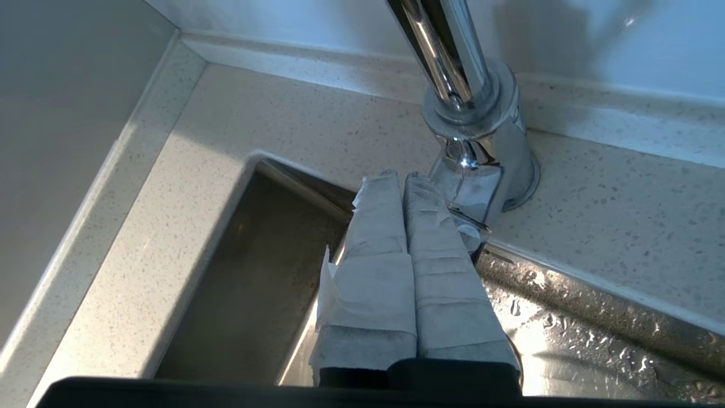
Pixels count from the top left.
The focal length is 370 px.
**Tell me how far into the scene the surface at x=556, y=346 sits, measured from the camera. No need to be exact. Say it as you would aloud.**
three hundred ninety-eight millimetres

**Roughly how far is the surface at x=639, y=374 from the surface at x=113, y=21 in the actual scene? No need to be exact. Say it as you would aloud.**
six hundred ninety-seven millimetres

**For my depth test, please say which of the surface at x=136, y=345 and the surface at x=83, y=285 is the farther object.**
the surface at x=83, y=285

**Where along the depth axis is the surface at x=192, y=252, counting from the camera? No need to be exact. Say it as you would aloud.**
four hundred six millimetres

**how far between the surface at x=192, y=252 and the surface at x=556, y=346
No need to be exact. Say it as you would aloud.**
four hundred sixteen millimetres

**How far away from the viewer does the surface at x=176, y=296 sit? No need to be exact. Say it as you would aloud.**
three hundred ninety-five millimetres

